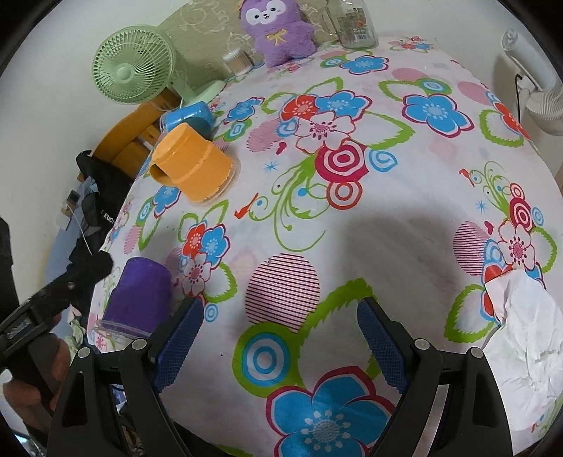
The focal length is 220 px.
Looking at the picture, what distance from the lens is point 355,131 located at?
0.184m

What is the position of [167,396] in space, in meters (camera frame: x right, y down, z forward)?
(-0.110, 0.152, 0.149)

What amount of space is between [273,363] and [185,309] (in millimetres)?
72

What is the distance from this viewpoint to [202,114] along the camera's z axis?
305mm

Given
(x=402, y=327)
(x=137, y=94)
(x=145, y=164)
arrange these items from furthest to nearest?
1. (x=145, y=164)
2. (x=137, y=94)
3. (x=402, y=327)

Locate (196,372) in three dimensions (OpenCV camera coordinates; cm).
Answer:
(-7.0, 11.2, 14.9)

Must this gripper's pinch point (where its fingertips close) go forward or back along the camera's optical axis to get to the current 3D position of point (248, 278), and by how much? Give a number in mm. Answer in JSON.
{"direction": "forward", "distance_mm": 38}

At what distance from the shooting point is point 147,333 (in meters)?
0.139

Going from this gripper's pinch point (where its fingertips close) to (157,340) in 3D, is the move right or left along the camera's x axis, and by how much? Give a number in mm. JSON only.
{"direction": "left", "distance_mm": 52}

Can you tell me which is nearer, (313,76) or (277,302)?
(277,302)

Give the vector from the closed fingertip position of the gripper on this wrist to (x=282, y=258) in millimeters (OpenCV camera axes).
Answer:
(0, -23, 33)

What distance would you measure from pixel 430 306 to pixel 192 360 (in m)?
0.186

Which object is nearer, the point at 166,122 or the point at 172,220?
the point at 172,220

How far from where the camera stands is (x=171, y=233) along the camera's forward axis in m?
0.244

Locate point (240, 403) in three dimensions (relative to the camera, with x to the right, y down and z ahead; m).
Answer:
(-0.029, 0.120, 0.123)

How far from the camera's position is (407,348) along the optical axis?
6.5cm

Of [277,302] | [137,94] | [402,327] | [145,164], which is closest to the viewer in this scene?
[402,327]

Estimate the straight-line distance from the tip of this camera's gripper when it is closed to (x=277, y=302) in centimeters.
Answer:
2.0

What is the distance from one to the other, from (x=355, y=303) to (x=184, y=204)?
23.4cm

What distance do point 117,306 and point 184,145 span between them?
158mm

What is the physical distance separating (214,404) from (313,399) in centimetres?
8.2

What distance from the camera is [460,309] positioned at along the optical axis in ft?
0.299

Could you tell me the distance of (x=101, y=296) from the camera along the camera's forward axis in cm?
28.9

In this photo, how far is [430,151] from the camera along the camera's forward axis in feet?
0.458

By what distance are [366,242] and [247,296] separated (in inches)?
3.77

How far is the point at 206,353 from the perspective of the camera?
153 mm

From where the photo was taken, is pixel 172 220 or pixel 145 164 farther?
pixel 145 164
